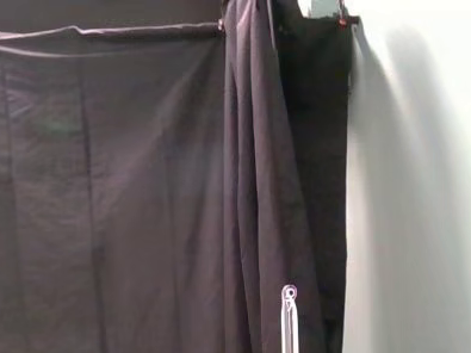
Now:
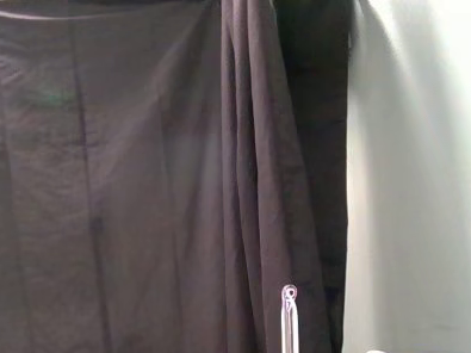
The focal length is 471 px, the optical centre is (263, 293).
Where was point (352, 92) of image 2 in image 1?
[351, 130]
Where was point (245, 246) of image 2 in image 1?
[244, 278]
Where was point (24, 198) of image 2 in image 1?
[27, 227]
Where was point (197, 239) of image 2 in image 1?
[197, 270]
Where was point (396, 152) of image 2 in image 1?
[394, 187]
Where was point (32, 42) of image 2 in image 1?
[42, 77]
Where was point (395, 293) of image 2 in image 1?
[393, 327]
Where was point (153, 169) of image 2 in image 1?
[155, 201]
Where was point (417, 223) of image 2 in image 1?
[416, 258]
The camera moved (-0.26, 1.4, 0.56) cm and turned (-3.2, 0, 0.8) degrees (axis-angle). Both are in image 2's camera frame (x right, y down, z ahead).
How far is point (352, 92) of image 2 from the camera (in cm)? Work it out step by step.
Same point in image 1: (351, 130)
Lens distortion: small
Without the rotation = (351, 130) rotated by (3.2, 0, -0.8) degrees = (350, 99)
Parallax in y = 99 - 92 = 7 px, too small to triangulate
Estimated depth ≈ 128.2 cm
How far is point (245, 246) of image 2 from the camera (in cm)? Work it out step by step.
Same point in image 1: (244, 278)
Lens distortion: small
Without the rotation = (244, 278) rotated by (3.2, 0, -0.8) degrees = (244, 252)
Parallax in y = 252 - 246 = 6 px, too small to triangulate
Estimated depth ≈ 99.4 cm
